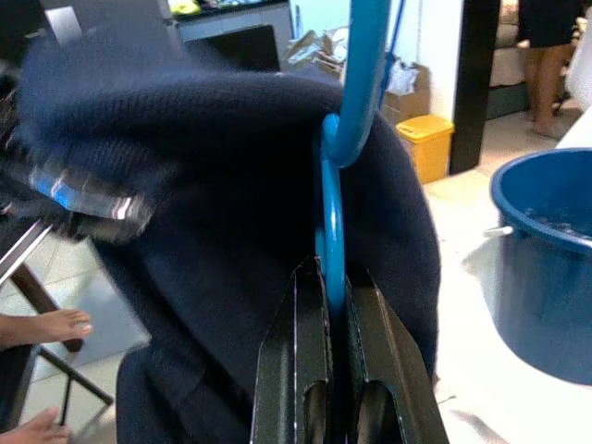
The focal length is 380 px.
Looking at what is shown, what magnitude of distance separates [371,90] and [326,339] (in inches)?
1.82

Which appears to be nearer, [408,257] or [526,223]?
[408,257]

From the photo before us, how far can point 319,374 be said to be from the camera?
65 mm

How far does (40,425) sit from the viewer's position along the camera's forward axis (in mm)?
736

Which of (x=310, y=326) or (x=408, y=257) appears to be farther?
(x=408, y=257)

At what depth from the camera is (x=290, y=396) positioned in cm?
6.3

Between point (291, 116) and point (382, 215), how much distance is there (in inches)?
1.67

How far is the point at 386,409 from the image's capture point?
63 millimetres

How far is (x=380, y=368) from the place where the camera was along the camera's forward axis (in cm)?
6.5

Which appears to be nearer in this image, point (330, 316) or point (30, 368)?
point (330, 316)

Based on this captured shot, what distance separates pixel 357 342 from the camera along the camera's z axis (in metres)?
0.071

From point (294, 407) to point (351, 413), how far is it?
17mm

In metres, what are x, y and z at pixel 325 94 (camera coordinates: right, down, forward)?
(0.007, -0.028, 0.086)

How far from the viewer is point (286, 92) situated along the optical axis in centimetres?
8.4

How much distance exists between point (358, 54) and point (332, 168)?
28 mm

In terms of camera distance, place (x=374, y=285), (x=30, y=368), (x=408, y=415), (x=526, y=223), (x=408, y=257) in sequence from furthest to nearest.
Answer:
(x=30, y=368), (x=526, y=223), (x=408, y=257), (x=374, y=285), (x=408, y=415)

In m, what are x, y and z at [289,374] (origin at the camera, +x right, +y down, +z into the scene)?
(-0.001, 0.028, 0.066)

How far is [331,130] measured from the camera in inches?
3.19

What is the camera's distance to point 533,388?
586 millimetres

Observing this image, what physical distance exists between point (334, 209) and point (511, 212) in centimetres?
53.4

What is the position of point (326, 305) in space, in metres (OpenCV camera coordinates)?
(0.006, 0.019, 0.079)

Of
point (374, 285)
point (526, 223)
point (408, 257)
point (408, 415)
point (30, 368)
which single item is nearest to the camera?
point (408, 415)
